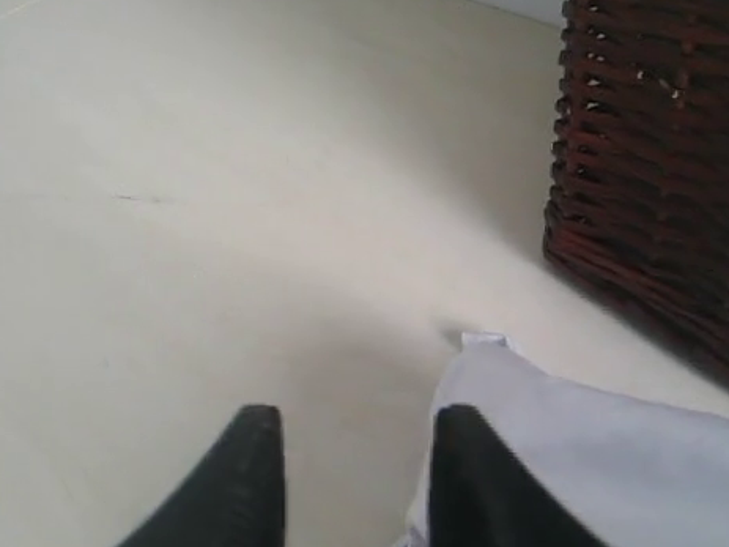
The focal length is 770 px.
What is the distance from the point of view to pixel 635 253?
390 mm

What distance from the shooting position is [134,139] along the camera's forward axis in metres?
0.592

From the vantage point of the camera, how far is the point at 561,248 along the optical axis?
1.421ft

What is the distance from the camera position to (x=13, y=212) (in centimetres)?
54.8

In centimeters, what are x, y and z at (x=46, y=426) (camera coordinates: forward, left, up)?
(42.1, 17.1, -8.2)

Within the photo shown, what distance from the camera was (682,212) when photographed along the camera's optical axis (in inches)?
13.62

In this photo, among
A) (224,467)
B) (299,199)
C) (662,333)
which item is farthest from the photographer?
(299,199)

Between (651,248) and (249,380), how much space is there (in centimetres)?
21.9

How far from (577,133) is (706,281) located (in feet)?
0.295

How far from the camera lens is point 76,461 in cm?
40.4

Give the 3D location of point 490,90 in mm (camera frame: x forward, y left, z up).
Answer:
(581, -95, 138)

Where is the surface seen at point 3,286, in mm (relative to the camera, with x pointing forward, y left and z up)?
(499, 231, -8)

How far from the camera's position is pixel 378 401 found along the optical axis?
1.340 feet

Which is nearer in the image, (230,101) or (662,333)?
(662,333)

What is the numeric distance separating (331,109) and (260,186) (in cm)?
9.5

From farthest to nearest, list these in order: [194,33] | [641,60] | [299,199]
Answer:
1. [194,33]
2. [299,199]
3. [641,60]

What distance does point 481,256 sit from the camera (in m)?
0.469

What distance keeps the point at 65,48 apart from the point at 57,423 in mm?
409

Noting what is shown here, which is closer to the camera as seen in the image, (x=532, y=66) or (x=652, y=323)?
(x=652, y=323)

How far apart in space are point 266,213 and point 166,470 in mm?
190

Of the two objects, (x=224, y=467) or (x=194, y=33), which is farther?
(x=194, y=33)

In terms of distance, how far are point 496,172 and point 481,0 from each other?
22.9 cm

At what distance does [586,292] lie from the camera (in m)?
0.440
